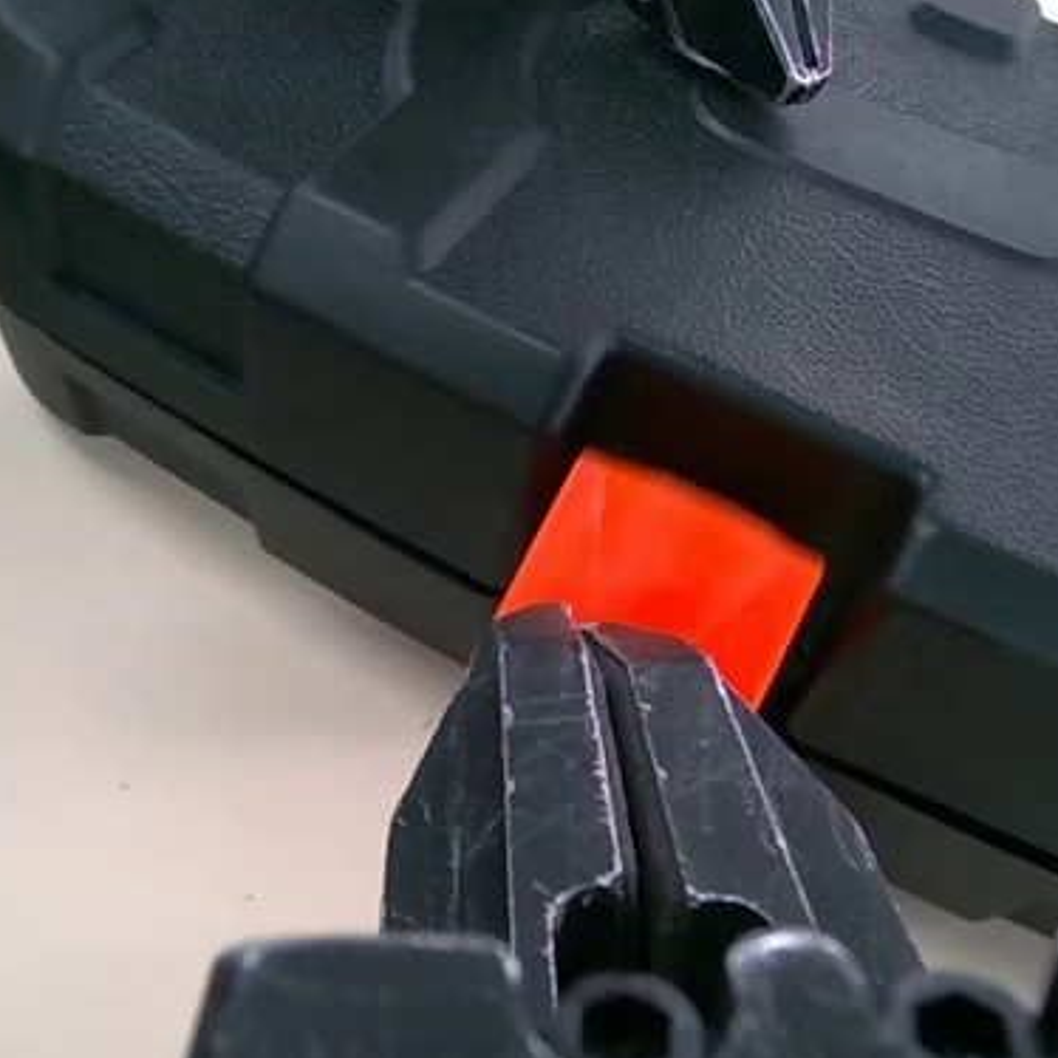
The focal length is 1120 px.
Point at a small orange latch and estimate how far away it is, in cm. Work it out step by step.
Position in the image: (671, 558)
Edges: (538, 528), (799, 623)
Size in the image = sqrt((799 - 538)**2 + (623 - 528)**2) = 278 px
Physical size ~ 2.8 cm
Distance = focal length * physical size / size in the image = 1120 * 2.8 / 278 = 11.3 cm
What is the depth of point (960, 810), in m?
0.129
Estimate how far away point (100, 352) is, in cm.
14.9
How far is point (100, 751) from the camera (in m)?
0.146
